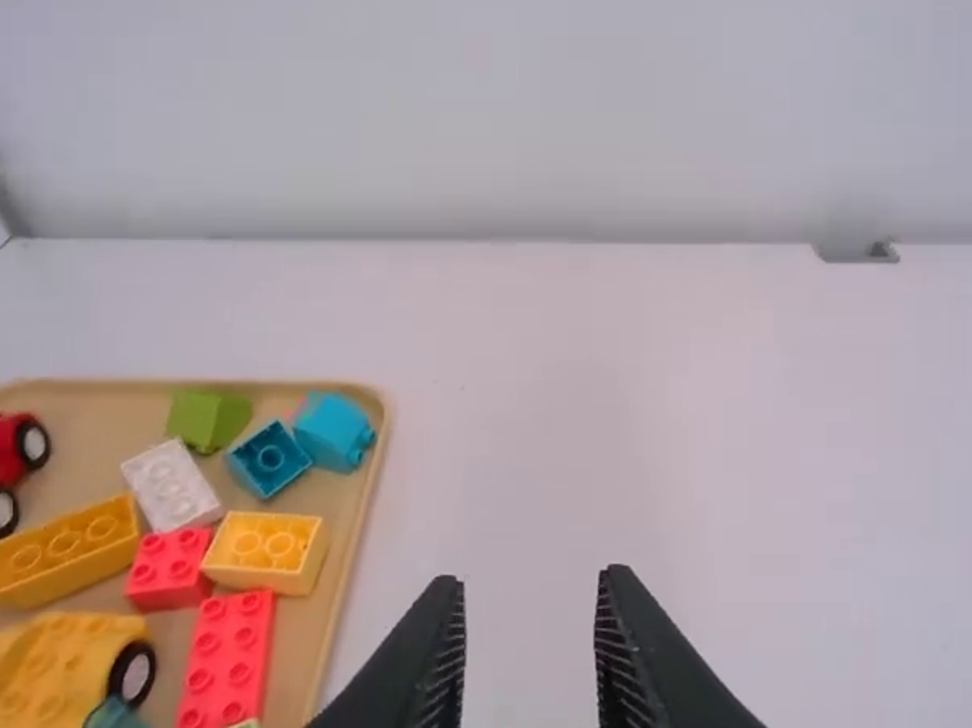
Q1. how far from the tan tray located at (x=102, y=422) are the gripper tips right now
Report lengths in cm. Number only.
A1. 39.9

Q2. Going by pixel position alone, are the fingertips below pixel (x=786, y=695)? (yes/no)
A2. No

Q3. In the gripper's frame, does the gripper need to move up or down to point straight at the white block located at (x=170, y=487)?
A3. down

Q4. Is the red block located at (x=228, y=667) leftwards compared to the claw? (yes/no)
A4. Yes

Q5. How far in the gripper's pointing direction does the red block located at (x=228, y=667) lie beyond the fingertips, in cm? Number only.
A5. 11.3

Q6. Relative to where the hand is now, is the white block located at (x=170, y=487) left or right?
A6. left

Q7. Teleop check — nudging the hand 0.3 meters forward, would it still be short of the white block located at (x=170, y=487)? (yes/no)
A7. No

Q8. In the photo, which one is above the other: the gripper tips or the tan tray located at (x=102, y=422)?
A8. The tan tray located at (x=102, y=422)

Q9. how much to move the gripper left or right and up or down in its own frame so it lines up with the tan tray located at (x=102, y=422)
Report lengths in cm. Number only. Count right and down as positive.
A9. [-26.8, 12.5]

